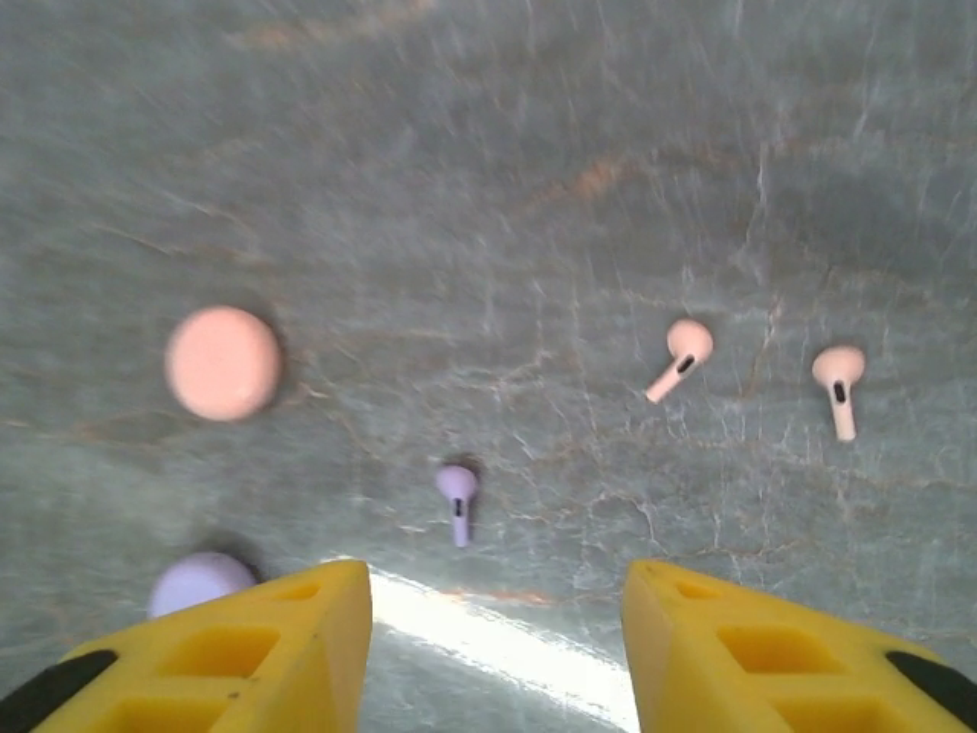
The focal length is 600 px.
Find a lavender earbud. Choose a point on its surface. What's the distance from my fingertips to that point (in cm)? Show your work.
Where the fingertips would meet: at (497, 586), depth ≈ 9.3 cm
Lavender earbud: at (455, 495), depth ≈ 23.4 cm
Forward = object depth - fingertip depth = 23.4 - 9.3 = 14.1 cm
Right of the fingertips ≈ -1.6 cm
Down from the fingertips ≈ 1.7 cm
Distance = √(forward² + right² + down²) = √(14.1² + (-1.6)² + 1.7²) = 14.3 cm
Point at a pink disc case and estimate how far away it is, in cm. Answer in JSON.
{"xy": [223, 362], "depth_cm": 25.0}
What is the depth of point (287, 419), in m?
0.264
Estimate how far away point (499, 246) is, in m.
0.243
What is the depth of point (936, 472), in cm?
20.5
